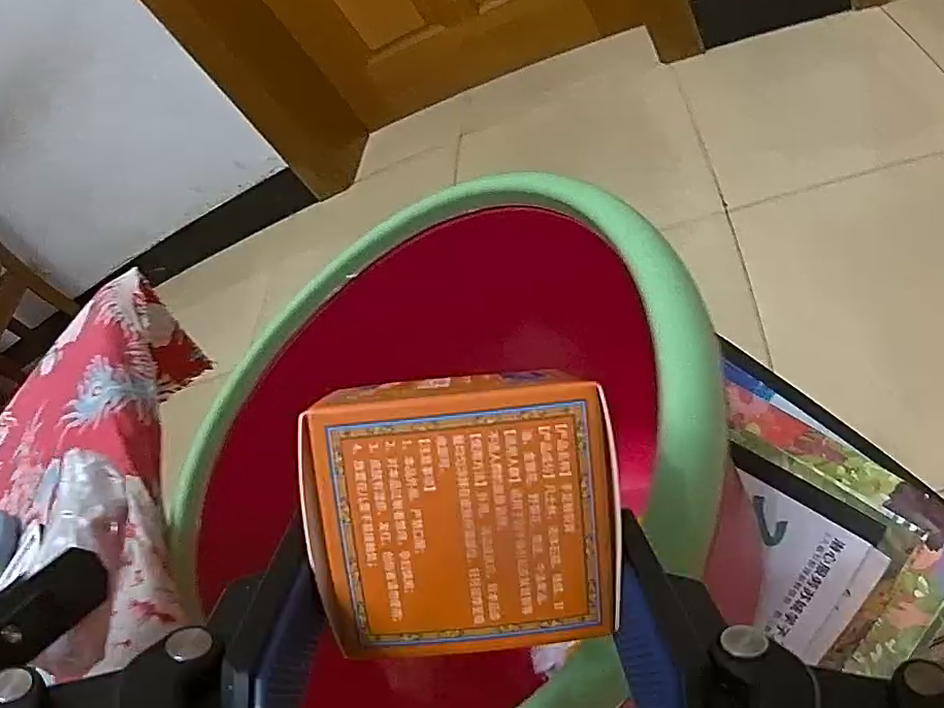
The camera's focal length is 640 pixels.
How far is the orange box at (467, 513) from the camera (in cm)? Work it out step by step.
Physical size ≈ 5.1 cm
Edge pixels: (305, 527), (619, 501)
Size in pixels = √((619 − 305)² + (527 − 501)²) = 315 px
Depth = focal length × physical size / size in pixels = 640 × 5.1 / 315 = 10.4 cm
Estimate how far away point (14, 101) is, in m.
1.261
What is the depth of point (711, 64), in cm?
109.8
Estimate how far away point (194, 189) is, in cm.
153.6
